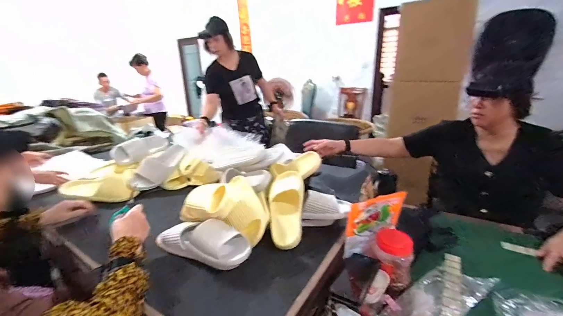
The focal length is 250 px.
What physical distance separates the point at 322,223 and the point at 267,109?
158.1cm

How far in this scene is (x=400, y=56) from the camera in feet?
7.017

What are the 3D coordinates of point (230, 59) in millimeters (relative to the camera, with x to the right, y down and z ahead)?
(-362, -701, 1802)

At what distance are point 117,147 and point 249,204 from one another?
2.397 ft

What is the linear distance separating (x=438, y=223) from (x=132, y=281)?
96.8 cm

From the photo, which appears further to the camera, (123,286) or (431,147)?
(431,147)

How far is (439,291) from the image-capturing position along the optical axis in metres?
0.639

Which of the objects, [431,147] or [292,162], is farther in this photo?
[431,147]

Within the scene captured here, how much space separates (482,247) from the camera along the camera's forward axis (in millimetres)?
841

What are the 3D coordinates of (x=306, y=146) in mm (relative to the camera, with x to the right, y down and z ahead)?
(122, -58, 1231)

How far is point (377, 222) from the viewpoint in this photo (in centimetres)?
70.0

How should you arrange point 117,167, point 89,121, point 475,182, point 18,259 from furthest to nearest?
point 89,121
point 475,182
point 117,167
point 18,259

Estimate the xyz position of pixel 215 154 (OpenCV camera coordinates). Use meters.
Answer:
(-0.301, -0.018, 1.160)

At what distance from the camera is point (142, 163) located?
40.05 inches

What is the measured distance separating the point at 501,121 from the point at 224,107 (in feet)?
5.556

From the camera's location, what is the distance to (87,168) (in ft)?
3.983

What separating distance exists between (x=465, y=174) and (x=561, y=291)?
60.2 cm

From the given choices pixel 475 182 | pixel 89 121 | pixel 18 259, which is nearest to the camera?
pixel 18 259

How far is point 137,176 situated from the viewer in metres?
1.007

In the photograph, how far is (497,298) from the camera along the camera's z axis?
595 mm

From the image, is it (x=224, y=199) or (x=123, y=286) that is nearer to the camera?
(x=123, y=286)

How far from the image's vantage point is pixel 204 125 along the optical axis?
1.587 metres

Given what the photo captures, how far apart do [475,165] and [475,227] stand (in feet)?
1.247
